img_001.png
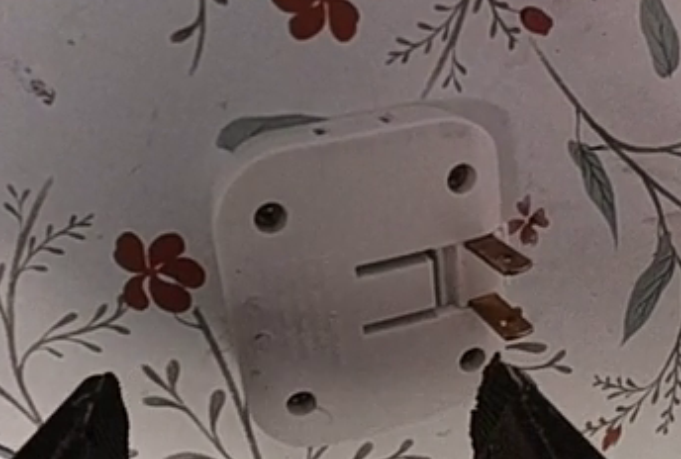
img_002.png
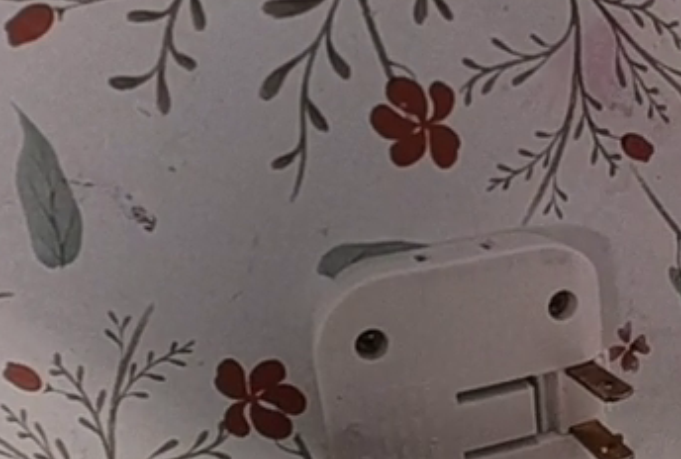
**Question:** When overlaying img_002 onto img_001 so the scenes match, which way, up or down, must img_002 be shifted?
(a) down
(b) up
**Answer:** b

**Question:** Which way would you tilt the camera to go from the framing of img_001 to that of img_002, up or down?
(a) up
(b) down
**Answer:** a

